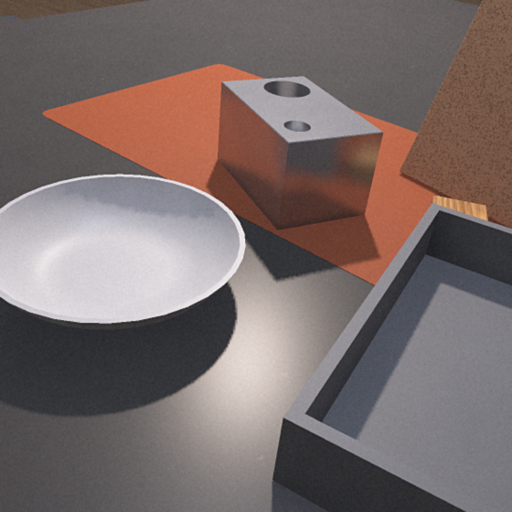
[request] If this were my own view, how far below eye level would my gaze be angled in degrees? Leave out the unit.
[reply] 35
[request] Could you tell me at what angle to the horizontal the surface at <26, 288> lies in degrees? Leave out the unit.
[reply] 33
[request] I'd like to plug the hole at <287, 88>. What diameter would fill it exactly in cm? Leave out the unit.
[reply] 3.5
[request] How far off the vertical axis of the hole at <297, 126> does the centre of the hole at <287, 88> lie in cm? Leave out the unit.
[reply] 6.8
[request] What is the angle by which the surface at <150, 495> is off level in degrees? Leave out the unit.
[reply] 0
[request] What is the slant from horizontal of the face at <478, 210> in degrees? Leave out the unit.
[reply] 0
